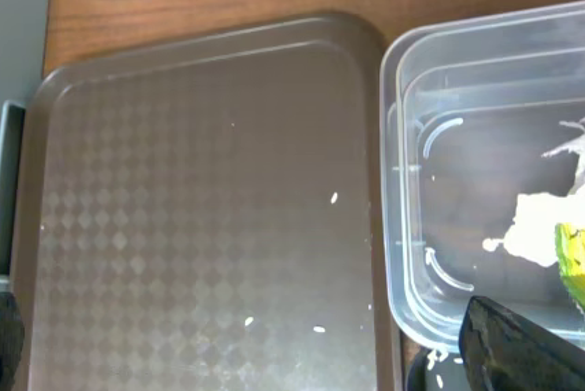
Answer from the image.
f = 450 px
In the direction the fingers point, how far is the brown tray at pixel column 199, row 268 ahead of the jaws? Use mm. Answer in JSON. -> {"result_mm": 189}
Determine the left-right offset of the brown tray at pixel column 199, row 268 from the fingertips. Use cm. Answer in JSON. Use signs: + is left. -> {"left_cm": 2.7}
